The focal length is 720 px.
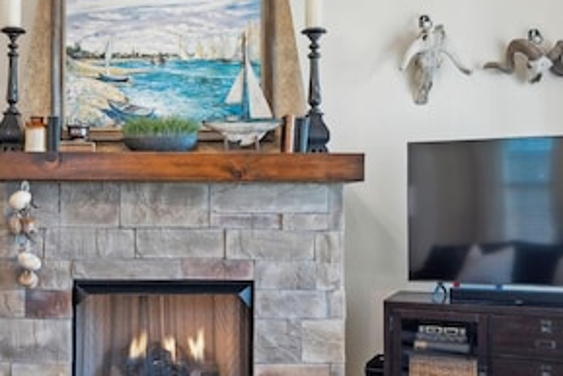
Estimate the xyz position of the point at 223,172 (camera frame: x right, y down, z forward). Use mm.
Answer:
(-278, -72, 3375)

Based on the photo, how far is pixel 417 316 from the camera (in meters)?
3.73

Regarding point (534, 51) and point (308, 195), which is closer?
point (308, 195)

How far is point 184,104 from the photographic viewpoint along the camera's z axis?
3855mm

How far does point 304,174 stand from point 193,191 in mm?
539

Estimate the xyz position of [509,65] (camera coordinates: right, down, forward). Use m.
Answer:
(1.27, -0.69, 4.37)

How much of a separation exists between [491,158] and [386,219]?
0.73 m

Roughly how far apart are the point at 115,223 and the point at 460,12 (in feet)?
7.75

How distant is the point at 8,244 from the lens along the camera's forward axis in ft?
11.0

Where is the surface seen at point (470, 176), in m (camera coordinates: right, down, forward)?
(0.93, -0.06, 3.85)

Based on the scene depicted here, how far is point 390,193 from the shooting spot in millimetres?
4307

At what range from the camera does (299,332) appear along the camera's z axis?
356cm

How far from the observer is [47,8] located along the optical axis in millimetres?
3695

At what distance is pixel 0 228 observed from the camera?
11.0ft

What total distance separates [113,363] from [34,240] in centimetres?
74

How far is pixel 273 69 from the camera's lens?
3876 mm

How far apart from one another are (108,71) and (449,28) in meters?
1.98

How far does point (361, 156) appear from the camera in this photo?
3.53 metres

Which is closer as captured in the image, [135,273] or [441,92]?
[135,273]

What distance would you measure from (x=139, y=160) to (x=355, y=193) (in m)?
1.45
